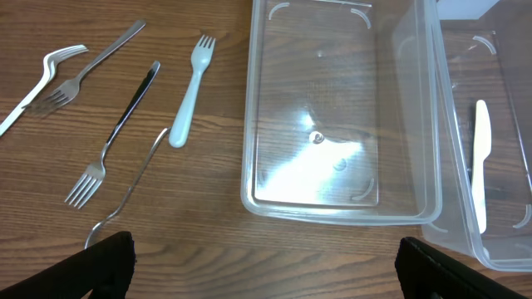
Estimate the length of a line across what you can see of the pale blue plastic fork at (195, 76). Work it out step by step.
True size: about 15.9 cm
Endpoints: (176, 147), (207, 35)
Apparent size = sqrt((207 - 176)^2 + (147 - 35)^2) = 116 px
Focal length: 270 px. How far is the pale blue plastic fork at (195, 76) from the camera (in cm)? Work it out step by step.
Distance = focal length * true size / apparent size = 270 * 15.9 / 116 = 37.0 cm
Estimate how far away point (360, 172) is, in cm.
34.7
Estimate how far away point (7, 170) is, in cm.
31.9
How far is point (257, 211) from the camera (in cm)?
23.5
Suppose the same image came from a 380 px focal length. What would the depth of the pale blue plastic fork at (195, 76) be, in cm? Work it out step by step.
Distance = focal length * true size / apparent size = 380 * 15.9 / 116 = 52.1 cm
